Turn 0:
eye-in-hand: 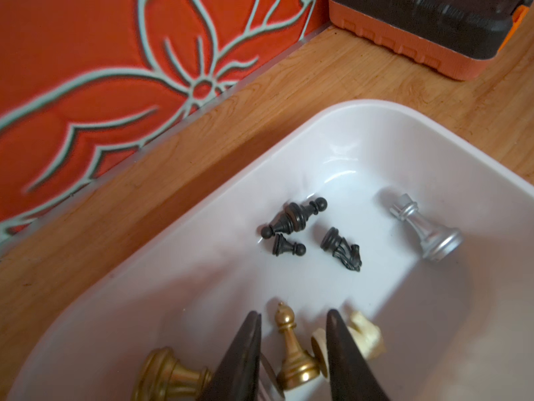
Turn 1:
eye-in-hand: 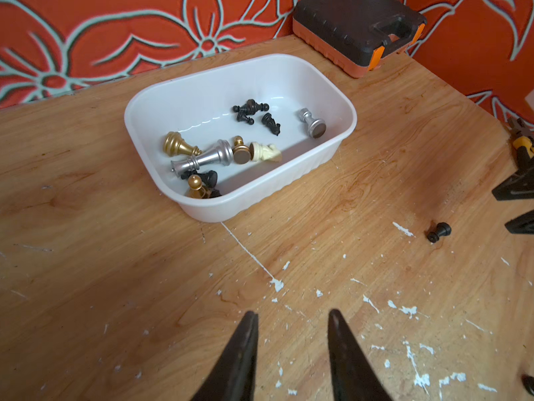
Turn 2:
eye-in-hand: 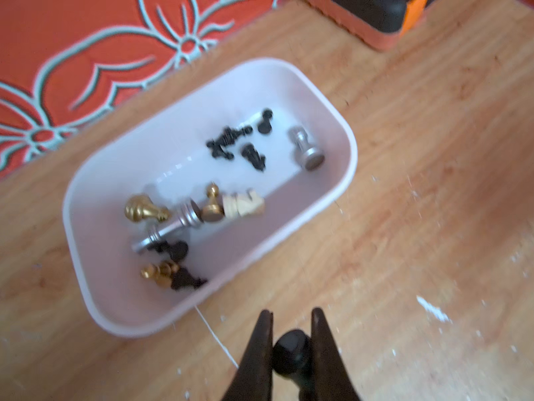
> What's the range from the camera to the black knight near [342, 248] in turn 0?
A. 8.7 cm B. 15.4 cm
B. 15.4 cm
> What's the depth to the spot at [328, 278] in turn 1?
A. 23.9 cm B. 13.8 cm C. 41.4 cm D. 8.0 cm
A. 23.9 cm
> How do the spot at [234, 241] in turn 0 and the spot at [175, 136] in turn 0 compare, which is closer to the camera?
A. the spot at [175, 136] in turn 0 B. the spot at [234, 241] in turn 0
B. the spot at [234, 241] in turn 0
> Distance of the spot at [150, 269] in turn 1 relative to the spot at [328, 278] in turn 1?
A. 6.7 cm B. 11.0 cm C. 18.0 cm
C. 18.0 cm
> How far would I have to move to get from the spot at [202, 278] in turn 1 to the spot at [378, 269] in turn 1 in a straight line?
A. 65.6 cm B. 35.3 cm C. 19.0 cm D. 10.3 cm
C. 19.0 cm
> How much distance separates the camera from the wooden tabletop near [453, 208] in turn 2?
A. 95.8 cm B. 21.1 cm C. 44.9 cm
B. 21.1 cm
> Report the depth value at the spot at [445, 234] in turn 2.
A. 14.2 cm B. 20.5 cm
B. 20.5 cm
